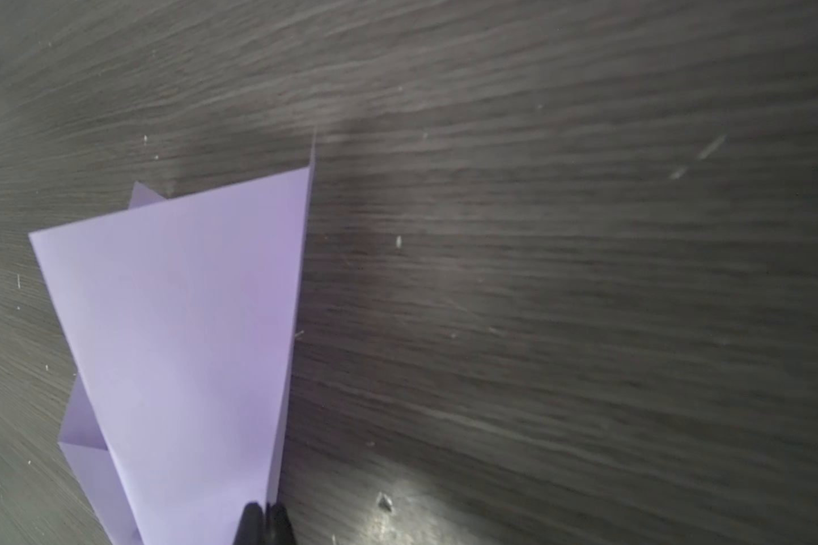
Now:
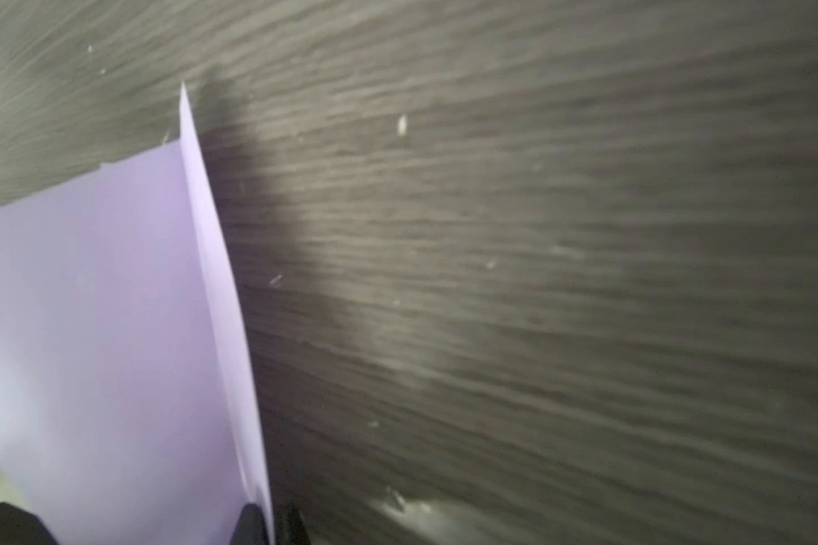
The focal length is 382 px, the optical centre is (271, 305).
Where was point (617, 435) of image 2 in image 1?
[527, 446]
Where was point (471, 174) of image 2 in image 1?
[442, 278]
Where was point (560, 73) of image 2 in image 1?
[492, 229]
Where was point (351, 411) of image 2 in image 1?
[354, 434]
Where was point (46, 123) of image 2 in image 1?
[87, 184]
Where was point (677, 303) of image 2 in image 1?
[555, 365]
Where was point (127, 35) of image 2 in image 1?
[185, 137]
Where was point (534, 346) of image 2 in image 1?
[480, 388]
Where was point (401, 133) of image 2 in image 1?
[398, 246]
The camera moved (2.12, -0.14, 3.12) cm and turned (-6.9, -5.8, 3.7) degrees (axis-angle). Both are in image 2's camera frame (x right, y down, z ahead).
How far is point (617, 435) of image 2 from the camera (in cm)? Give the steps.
Same point in image 1: (527, 446)
Lens distortion: small, but non-square pixels can throw off triangulation
Estimated depth: about 5.5 cm
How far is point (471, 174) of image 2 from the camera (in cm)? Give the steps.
Same point in image 1: (442, 278)
Lens distortion: small
Without the rotation = (442, 278) rotated by (6.9, 5.8, -3.7) degrees = (491, 215)
Disparity in y = 215 - 174 = 41 px
Pixels from centre = 215 - 305 = -90 px
Depth = (focal length * move down - pixels from centre * move ahead) / disparity = (382 * (-0.14) - (-90) * 3.12) / 41 = (-53.48 - (-280.8)) / 41 = 227.32 / 41 = 5.5 cm
